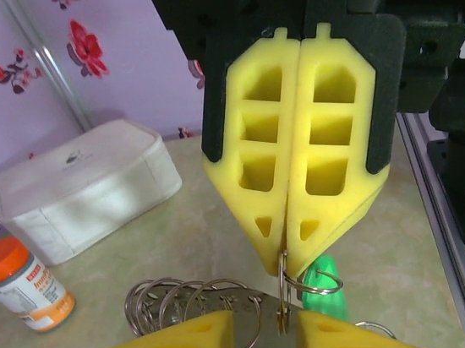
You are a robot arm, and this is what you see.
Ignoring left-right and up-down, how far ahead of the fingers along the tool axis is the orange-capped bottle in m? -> 0.185 m
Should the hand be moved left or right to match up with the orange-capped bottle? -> left
